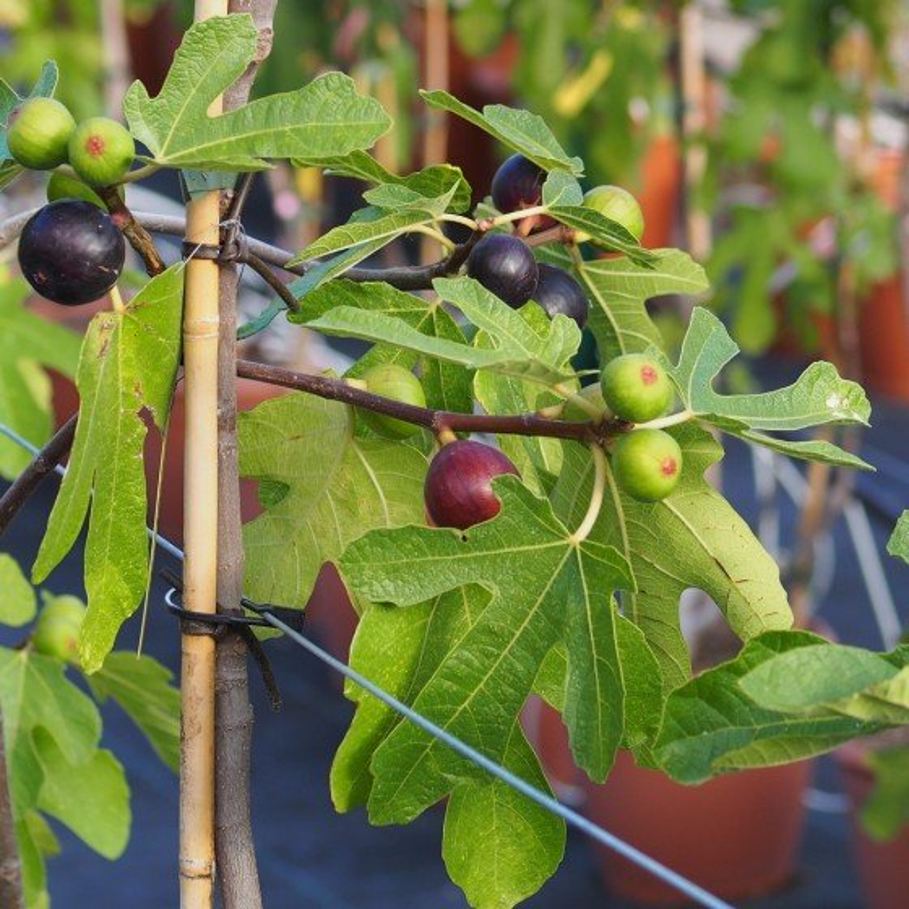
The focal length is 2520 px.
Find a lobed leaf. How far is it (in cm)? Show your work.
Location: (114, 456)
Opposite edges: (85, 667), (153, 278)
Apparent size = √((153 − 85)² + (667 − 278)²) = 395 px
Physical size ≈ 14.6 cm
Depth = focal length × physical size / apparent size = 2520 × 14.6 / 395 = 93.1 cm
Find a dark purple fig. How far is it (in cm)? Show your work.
Location: (72, 252)
Opposite edges: (33, 216), (109, 288)
Apparent size = √((109 − 33)² + (288 − 216)²) = 105 px
Physical size ≈ 3.8 cm
Depth = focal length × physical size / apparent size = 2520 × 3.8 / 105 = 91.2 cm
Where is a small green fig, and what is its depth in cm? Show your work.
Location: (396, 392)
Opposite edges: (392, 364), (393, 437)
Apparent size = √((393 − 392)² + (437 − 364)²) = 73 px
Physical size ≈ 2.9 cm
Depth = focal length × physical size / apparent size = 2520 × 2.9 / 73 = 100.1 cm
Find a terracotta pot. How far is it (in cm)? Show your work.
Location: (702, 830)
Opposite edges: (598, 823), (801, 828)
Apparent size = √((801 − 598)² + (828 − 823)²) = 203 px
Physical size ≈ 24.2 cm
Depth = focal length × physical size / apparent size = 2520 × 24.2 / 203 = 300.4 cm
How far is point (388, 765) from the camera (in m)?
0.94
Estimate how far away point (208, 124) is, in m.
0.91
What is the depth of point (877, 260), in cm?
294.3
